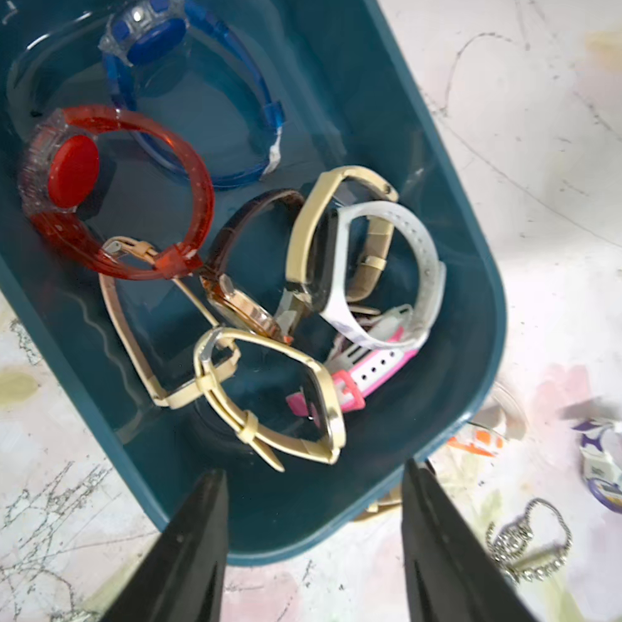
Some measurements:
Would swinging the camera left bring the blue watch near (150, 24) closer to the middle of the image?
A) no B) yes
B)
Would pulling the translucent red watch near (58, 176) toward the beige-strapped watch near (321, 450) mean dragging it to the right in the image?
A) yes B) no
A)
Suppose the picture is spun 180°: on which side of the blue watch near (150, 24) does the beige-strapped watch near (321, 450) land, left or right?
A) left B) right
A)
Measuring x from the photo's centre, increasing to the right, is the translucent red watch near (58, 176)'s horizontal error positive or negative?
A) negative B) positive
A)
